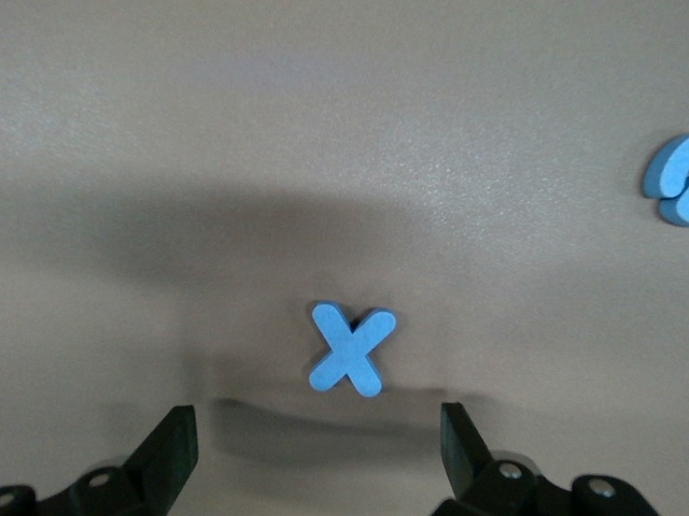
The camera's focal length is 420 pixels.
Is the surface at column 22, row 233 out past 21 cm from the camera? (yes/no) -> no
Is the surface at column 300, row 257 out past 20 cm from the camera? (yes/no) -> no
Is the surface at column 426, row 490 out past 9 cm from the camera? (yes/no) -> yes
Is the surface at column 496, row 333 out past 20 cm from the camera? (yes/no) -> no
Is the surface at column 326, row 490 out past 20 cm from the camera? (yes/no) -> no
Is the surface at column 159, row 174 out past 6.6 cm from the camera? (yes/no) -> yes
